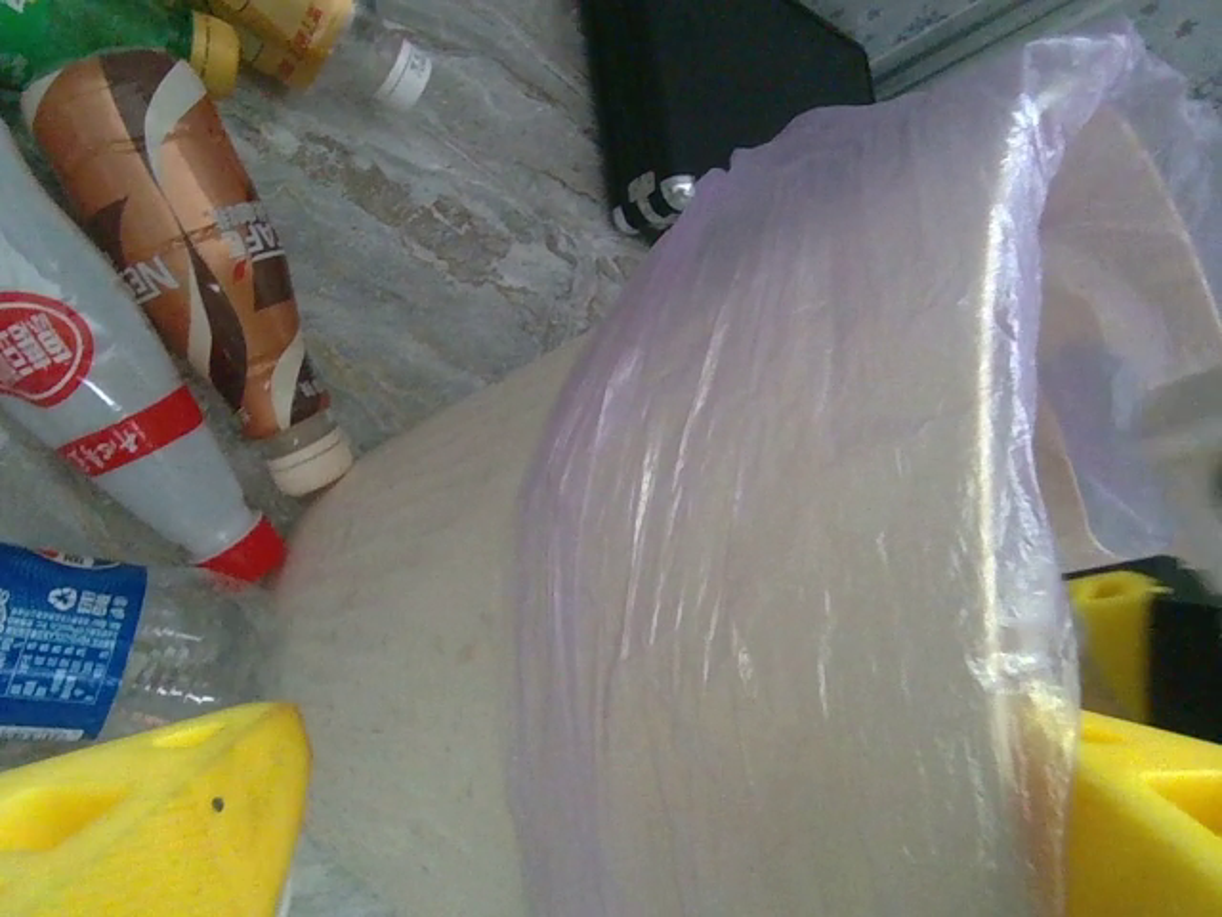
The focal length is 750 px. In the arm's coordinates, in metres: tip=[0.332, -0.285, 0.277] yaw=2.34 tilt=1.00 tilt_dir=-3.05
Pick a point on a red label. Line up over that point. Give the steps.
Red label: pixel (44, 335)
Going straight down, the gripper lands at: (143, 687)
Offset right in the image ≈ -0.055 m
Offset up in the image ≈ 0.106 m
Image right, in the arm's axes = (cos(yaw), sin(yaw)) = (cos(2.34), sin(2.34)) = (-0.696, 0.718)
Image up, in the arm's axes = (-sin(yaw), cos(yaw)) = (-0.718, -0.696)
Move = offset right × image right + offset up × image up = -0.055 × (-0.696, 0.718) + 0.106 × (-0.718, -0.696) = (-0.038, -0.113) m
New position = tip + move = (0.332, -0.285) + (-0.038, -0.113) = (0.294, -0.398) m
Length of the move = √((-0.038)² + (-0.113)²) = 0.119 m
Lined up before the move (within 0.02 m)? 0.119 ≥ 0.02, so no
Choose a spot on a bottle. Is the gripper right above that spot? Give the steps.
Bottle: pixel (90, 383)
Going straight down, the gripper lands at: (143, 687)
Offset right in the image ≈ -0.040 m
Offset up in the image ≈ 0.096 m
Image right, in the arm's axes = (cos(yaw), sin(yaw)) = (cos(2.34), sin(2.34)) = (-0.696, 0.718)
Image up, in the arm's axes = (-sin(yaw), cos(yaw)) = (-0.718, -0.696)
Move = offset right × image right + offset up × image up = -0.040 × (-0.696, 0.718) + 0.096 × (-0.718, -0.696) = (-0.041, -0.096) m
New position = tip + move = (0.332, -0.285) + (-0.041, -0.096) = (0.291, -0.381) m
Length of the move = √((-0.041)² + (-0.096)²) = 0.104 m
Lined up (within 0.02 m)? 0.104 ≥ 0.02, so no
